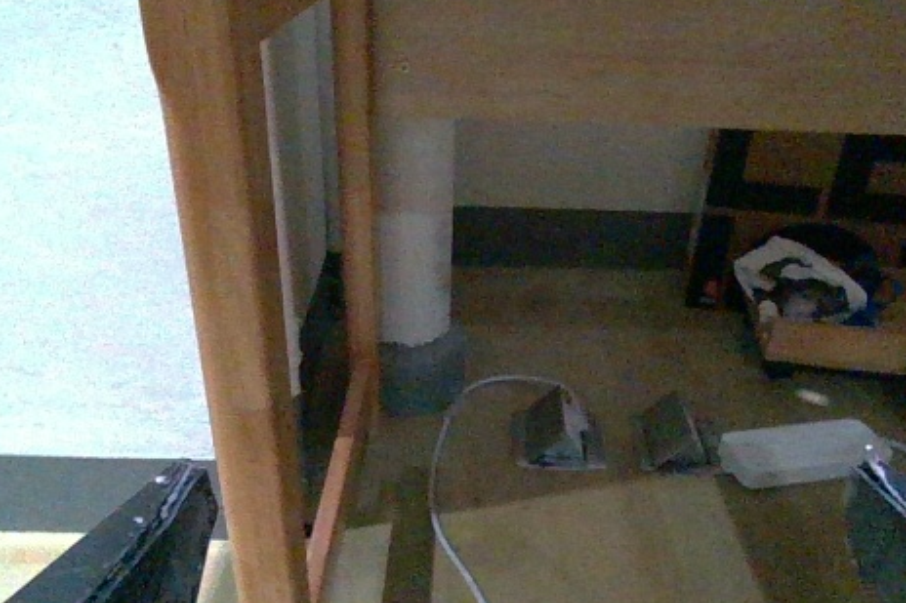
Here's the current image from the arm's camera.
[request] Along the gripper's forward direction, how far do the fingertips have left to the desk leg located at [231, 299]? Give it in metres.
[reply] 0.233 metres.
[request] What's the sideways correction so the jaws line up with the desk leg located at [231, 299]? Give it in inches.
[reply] Left by 4.4 inches.
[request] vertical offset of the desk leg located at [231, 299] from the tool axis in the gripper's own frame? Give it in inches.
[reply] Down by 3.7 inches.
